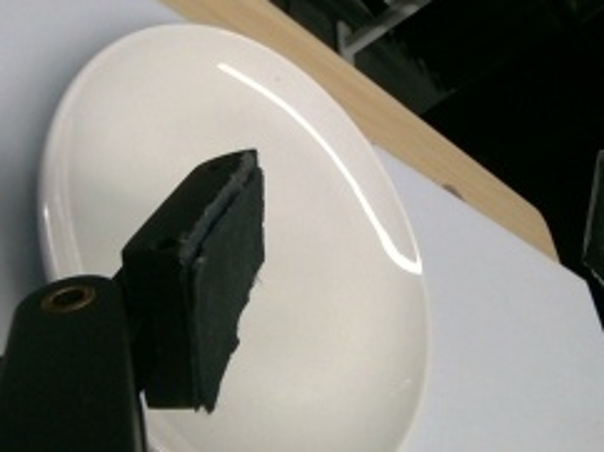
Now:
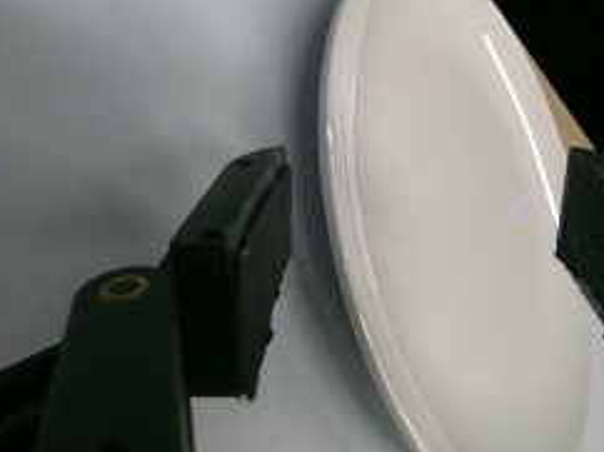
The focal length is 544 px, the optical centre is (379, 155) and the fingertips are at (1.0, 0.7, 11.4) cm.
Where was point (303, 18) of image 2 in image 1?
[41, 96]
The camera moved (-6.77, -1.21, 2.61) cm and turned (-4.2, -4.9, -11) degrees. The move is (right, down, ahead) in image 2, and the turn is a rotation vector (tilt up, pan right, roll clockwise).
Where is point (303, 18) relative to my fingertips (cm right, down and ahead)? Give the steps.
Same point in image 1: (41, 96)
Lens distortion: small
With the camera's turn undone = (41, 96) rotated by (4.2, 4.9, 11) degrees = (118, 2)
Disparity in x = 118 - 303 = -185 px
Pixels from centre = 118 - 379 = -261 px
Depth = (focal length * move right - pixels from centre * move ahead) / disparity = (544 * (-6.77) - (-261) * 2.61) / (-185) = (-3682.88 - (-681.21)) / (-185) = -3001.67 / (-185) = 16.2 cm
Right of the camera = (x - centre x) * depth / focal length = (303 - 379) * 16.2 / 544 = -2.3 cm
Down from the camera = (y - centre y) * depth / focal length = (18 - 155) * 16.2 / 544 = -4.1 cm
From the fingertips = (right, down, depth) - fingertips = (-2.3, -4.1, 16.2) - (1.0, 0.7, 11.4) = (-3.3, -4.8, 4.8) cm
Would closing now pinch that exact spot? no
